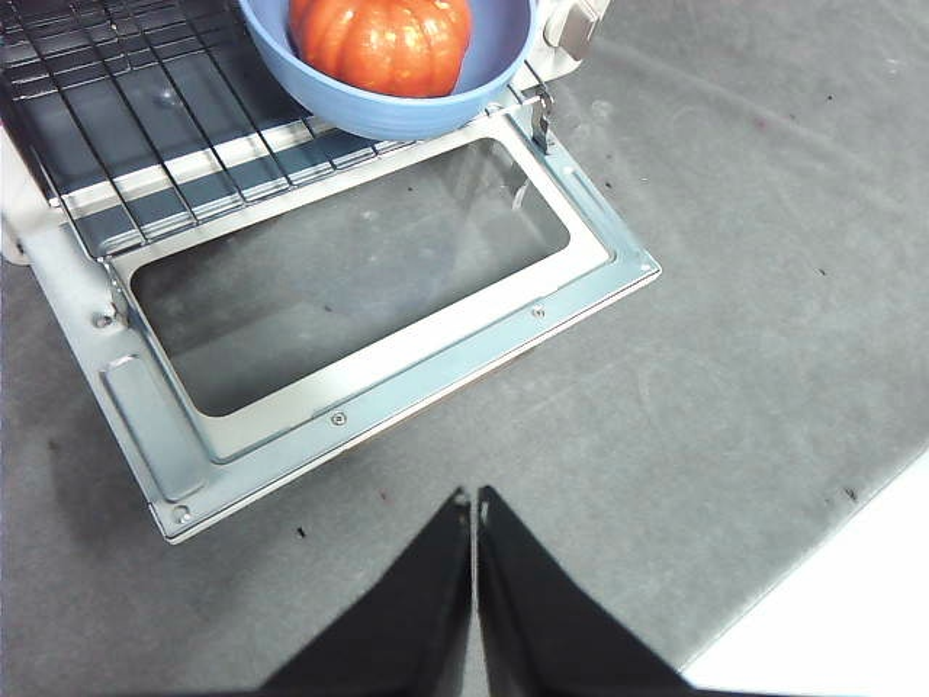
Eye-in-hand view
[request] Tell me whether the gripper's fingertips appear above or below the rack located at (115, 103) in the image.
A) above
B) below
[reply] B)
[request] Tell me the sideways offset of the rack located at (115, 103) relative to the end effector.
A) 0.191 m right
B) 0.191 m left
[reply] B)
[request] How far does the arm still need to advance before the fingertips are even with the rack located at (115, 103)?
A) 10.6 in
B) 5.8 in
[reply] A)
